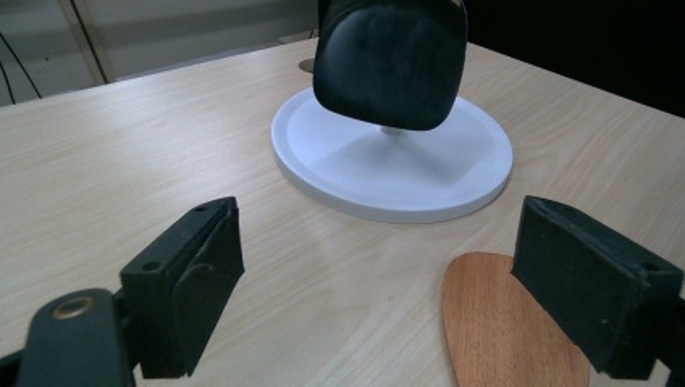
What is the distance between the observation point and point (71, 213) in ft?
0.76

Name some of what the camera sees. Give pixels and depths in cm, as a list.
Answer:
- spatula blade (503, 323): 18.1 cm

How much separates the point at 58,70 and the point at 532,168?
140.1cm

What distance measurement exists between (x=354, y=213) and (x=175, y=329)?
182mm

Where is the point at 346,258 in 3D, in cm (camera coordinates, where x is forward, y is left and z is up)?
(21.7, -0.2, -4.0)

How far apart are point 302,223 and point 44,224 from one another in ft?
0.54

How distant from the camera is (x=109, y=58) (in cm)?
120.3

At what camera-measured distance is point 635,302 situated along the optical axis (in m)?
0.06

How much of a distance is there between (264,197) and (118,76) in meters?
1.32

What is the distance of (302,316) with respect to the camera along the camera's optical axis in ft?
0.61

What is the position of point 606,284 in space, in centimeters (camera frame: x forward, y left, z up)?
(6.6, -5.0, -1.7)

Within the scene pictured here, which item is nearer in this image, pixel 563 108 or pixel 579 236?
pixel 579 236

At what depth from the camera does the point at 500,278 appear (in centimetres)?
20.1

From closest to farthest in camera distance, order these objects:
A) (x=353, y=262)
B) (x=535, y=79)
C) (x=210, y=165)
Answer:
(x=353, y=262) < (x=210, y=165) < (x=535, y=79)

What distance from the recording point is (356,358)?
172mm

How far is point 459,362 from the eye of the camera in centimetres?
16.5

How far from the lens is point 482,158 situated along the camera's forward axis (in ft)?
0.94

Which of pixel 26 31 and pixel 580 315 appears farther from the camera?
pixel 26 31
